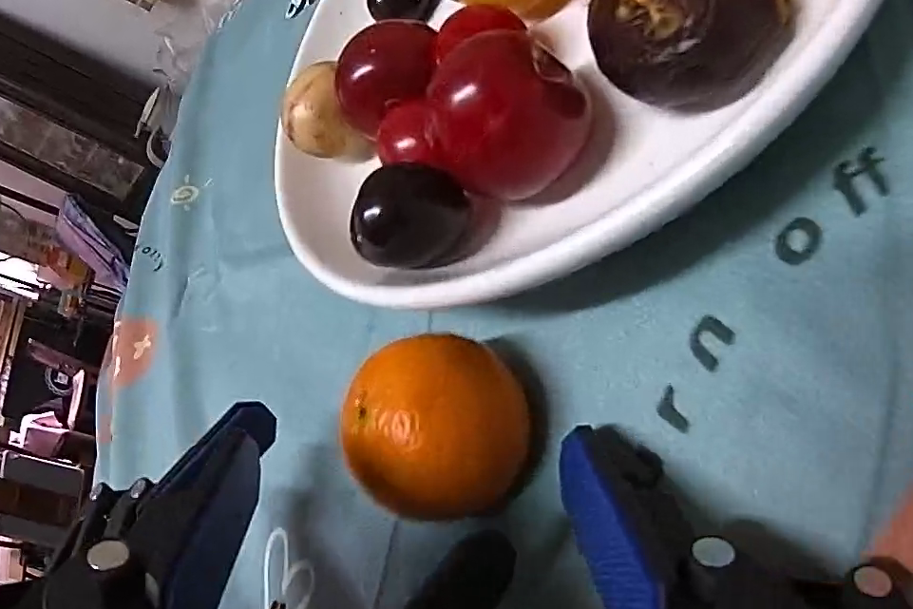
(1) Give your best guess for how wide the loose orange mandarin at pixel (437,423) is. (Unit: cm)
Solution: I'd put it at 4.6 cm.
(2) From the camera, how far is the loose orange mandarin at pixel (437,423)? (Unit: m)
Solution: Close to 0.118 m.
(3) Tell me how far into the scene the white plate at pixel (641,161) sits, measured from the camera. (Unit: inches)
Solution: Approximately 4.8 in.
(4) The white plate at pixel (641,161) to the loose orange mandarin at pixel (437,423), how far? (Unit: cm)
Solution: That's roughly 7.3 cm.
